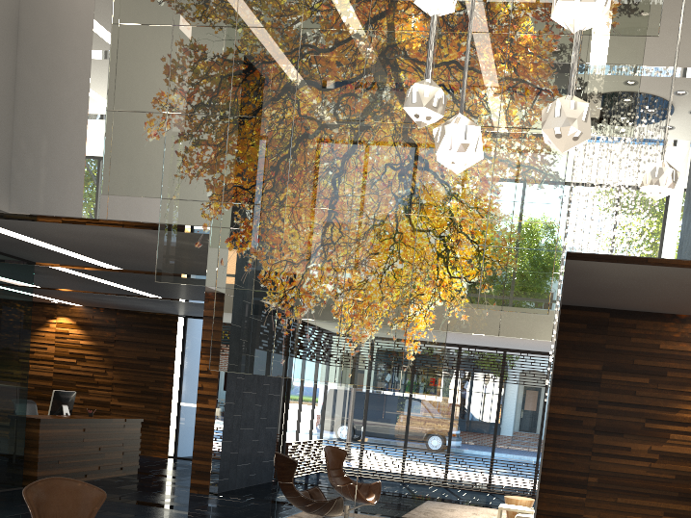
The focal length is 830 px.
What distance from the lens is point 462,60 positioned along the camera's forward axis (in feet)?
18.9

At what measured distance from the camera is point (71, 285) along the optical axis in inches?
520

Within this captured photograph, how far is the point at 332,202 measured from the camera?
5.82 m

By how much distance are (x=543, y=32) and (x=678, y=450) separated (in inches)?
193

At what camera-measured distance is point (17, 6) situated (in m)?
7.75

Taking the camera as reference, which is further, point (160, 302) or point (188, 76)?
point (160, 302)

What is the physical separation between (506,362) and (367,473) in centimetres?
137

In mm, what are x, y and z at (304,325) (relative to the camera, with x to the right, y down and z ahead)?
(-281, 446, 5726)

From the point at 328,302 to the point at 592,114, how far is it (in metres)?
2.41

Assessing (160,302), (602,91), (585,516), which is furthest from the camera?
(160,302)

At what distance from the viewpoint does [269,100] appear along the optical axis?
6.05m

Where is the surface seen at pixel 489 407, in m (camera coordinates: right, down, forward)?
(1.08, 1.09, 6.21)

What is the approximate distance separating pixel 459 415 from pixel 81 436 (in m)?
7.16

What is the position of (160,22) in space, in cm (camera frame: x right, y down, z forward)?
(-123, -151, 635)

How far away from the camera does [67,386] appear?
16.9 m

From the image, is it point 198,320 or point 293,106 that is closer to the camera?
point 293,106

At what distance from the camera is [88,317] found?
17.1m

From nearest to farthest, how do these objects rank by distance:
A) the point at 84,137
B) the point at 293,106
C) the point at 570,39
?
the point at 570,39 → the point at 293,106 → the point at 84,137

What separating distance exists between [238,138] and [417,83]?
5.40 metres

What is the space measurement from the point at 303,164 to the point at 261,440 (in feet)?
7.13

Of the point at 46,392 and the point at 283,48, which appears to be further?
the point at 46,392

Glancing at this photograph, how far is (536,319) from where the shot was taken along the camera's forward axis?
6245 millimetres

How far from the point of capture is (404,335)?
18.2 feet
